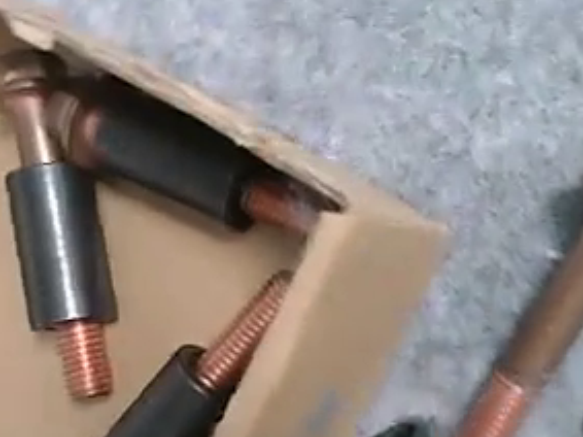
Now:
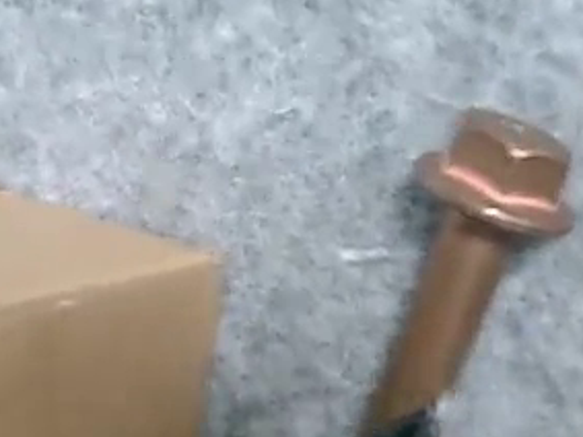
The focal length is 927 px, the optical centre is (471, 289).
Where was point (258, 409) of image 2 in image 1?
[444, 348]
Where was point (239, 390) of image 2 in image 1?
[434, 331]
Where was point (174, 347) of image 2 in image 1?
[413, 284]
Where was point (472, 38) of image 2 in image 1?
out of view
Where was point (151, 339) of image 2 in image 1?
[409, 271]
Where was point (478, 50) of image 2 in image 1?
out of view
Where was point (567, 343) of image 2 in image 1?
out of view
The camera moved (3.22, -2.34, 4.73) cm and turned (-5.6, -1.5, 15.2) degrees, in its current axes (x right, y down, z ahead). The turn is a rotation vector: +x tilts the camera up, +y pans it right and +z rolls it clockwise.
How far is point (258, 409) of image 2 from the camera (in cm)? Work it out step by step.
Match in image 1: (444, 348)
Lens distortion: small
Without the rotation = (444, 348) rotated by (5.6, 1.5, -15.2) degrees = (472, 260)
Parallax in x = 472 − 258 = 214 px
Pixels from centre = 472 − 471 = 1 px
Depth = (focal length × move right − pixels from centre × move ahead) / parallax = (927 × 3.22 − 1 × 4.73) / 214 = (2984.94 − 4.73) / 214 = 2980.21 / 214 = 13.9 cm
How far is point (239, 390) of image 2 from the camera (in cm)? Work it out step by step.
Match in image 1: (434, 331)
Lens distortion: small
Without the rotation = (434, 331) rotated by (5.6, 1.5, -15.2) degrees = (458, 246)
Parallax in x = 458 − 239 = 219 px
Pixels from centre = 458 − 471 = -13 px
Depth = (focal length × move right − pixels from centre × move ahead) / parallax = (927 × 3.22 − (-13) × 4.73) / 219 = (2984.94 − (-61.49)) / 219 = 3046.43 / 219 = 13.9 cm
